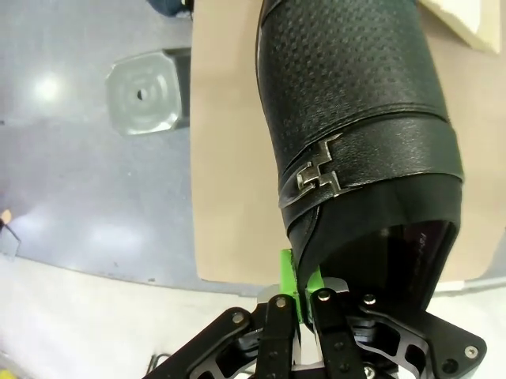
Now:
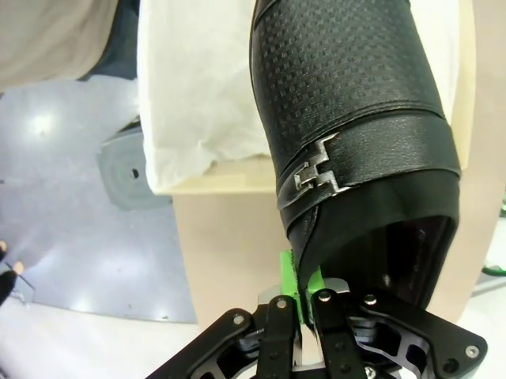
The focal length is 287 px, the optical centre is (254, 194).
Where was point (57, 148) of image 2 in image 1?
[64, 87]
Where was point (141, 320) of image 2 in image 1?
[127, 283]
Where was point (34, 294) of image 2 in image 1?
[19, 246]
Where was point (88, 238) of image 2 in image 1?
[82, 184]
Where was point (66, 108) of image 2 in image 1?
[79, 46]
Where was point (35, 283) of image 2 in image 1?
[21, 234]
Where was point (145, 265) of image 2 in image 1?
[138, 218]
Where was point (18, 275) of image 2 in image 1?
[4, 225]
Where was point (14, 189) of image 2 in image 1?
[14, 130]
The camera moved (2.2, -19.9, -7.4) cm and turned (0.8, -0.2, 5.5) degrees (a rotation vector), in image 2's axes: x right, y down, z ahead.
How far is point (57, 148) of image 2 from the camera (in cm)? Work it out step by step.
Match in image 1: (64, 87)
Lens distortion: too large to triangulate
Estimated depth: about 128.1 cm
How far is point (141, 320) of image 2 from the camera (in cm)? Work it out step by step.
Match in image 1: (127, 283)
Lens distortion: too large to triangulate
Estimated depth: about 173.8 cm
